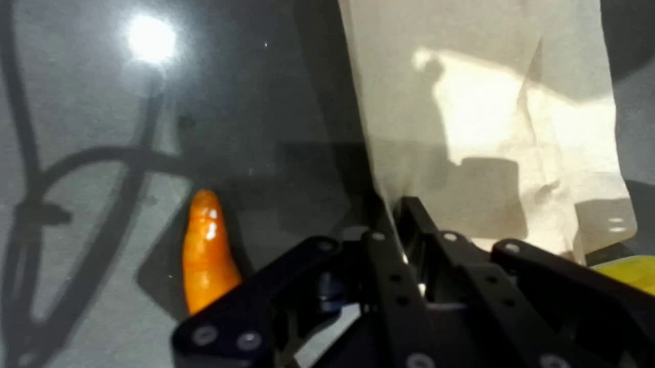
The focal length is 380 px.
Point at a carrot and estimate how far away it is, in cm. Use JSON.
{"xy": [212, 277], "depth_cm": 14.6}
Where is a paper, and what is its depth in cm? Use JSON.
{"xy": [481, 73], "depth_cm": 16.8}
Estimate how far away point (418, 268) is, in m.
0.143
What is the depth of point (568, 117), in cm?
17.6
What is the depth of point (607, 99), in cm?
17.7
